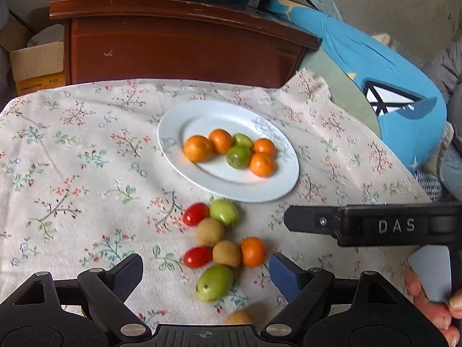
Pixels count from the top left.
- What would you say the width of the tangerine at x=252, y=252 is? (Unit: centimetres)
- About 2.4cm
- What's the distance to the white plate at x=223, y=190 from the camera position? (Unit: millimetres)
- About 277mm
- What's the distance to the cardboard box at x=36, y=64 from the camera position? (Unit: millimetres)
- About 364mm
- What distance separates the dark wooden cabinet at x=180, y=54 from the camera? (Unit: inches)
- About 14.5in
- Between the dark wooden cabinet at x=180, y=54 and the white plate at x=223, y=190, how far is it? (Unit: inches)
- About 10.2in
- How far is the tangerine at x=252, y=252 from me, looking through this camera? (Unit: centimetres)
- About 22.2cm
